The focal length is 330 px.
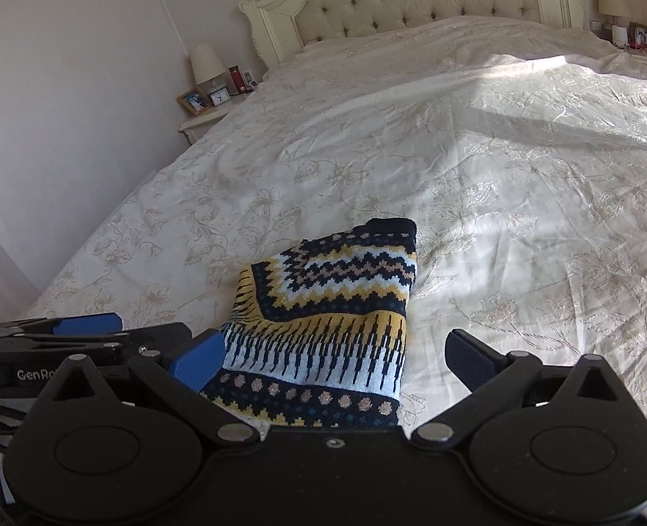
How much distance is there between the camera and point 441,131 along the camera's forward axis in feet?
1.964

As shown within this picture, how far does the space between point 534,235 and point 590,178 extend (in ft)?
0.440

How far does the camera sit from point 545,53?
33.09 inches

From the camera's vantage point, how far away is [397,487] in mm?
44

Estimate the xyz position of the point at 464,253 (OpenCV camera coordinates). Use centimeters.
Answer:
(16.6, -1.1, 37.4)

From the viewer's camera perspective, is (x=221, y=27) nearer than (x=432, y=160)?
No

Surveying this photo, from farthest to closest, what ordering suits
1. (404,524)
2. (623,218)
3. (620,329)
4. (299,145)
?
(299,145) > (623,218) > (620,329) > (404,524)

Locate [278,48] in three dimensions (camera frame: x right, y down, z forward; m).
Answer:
(-0.261, -1.184, 1.604)

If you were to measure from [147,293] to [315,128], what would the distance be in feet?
1.836

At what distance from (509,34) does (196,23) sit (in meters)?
1.760

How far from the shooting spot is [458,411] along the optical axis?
2.43 inches

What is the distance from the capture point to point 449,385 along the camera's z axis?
273 mm

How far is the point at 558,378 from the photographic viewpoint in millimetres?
72

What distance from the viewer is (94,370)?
7.2cm

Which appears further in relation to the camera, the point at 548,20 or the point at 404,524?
the point at 548,20

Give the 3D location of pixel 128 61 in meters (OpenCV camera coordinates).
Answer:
(-1.087, -1.087, 1.384)

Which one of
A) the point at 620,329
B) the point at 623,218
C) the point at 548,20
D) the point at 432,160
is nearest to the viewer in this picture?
the point at 620,329

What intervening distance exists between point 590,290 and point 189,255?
0.593m

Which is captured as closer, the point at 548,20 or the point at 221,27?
the point at 548,20

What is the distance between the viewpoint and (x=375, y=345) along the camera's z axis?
0.286m

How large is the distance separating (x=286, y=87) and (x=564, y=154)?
3.595ft

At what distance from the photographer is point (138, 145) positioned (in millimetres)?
1538

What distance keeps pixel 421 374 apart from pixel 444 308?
0.076 metres
